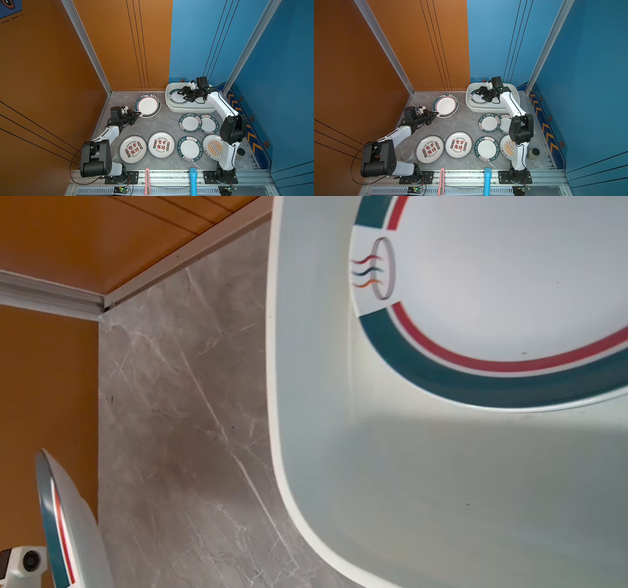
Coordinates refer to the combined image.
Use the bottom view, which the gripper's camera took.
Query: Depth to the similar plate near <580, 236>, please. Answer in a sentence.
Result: It's 22.5 cm away.
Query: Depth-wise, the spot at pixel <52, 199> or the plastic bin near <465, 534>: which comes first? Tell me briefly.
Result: the plastic bin near <465, 534>
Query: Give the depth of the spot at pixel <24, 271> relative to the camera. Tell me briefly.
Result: 55.9 cm, roughly.
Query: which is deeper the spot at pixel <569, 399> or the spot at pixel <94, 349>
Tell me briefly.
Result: The spot at pixel <94, 349>, by depth.
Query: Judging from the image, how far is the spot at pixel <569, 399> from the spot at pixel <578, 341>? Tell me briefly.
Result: Roughly 3.1 cm.
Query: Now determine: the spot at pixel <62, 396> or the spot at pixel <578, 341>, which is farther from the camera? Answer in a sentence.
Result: The spot at pixel <62, 396> is further.
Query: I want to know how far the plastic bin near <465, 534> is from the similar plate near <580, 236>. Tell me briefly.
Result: Somewhere around 16.5 cm.
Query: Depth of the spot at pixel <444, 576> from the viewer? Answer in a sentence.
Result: It's roughly 20.6 cm from the lens.
